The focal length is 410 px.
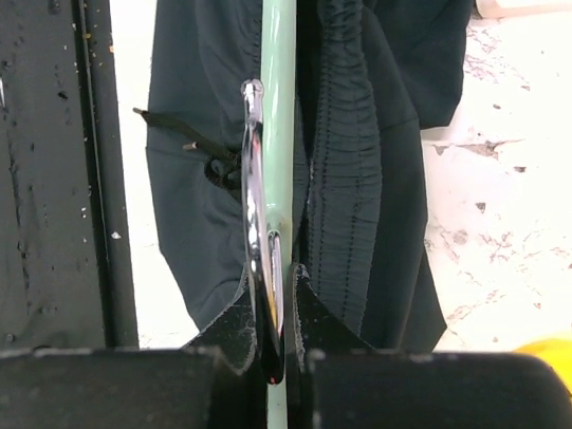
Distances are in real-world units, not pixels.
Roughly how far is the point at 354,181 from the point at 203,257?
0.166m

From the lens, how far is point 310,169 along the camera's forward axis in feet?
0.575

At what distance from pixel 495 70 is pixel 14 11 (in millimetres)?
396

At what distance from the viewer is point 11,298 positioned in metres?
0.340

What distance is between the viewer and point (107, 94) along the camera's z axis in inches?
13.33

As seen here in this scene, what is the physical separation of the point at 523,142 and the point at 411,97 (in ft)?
0.381

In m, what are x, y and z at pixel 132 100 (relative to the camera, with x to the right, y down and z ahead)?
(-0.126, -0.093, 0.338)

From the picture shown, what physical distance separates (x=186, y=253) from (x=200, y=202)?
41 mm

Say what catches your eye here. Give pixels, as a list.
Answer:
- hanger (277,92)

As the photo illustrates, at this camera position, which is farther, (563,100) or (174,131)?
(563,100)

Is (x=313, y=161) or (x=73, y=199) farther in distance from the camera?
(x=73, y=199)

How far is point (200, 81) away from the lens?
29.9 centimetres

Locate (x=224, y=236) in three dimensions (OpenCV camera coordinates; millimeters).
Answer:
(-45, 16, 301)

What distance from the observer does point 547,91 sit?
1.145 feet

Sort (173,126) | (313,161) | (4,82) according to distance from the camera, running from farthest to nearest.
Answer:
(4,82)
(173,126)
(313,161)

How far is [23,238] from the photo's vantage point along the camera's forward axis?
338 millimetres

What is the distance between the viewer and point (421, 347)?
0.331 metres

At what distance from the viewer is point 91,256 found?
1.128ft
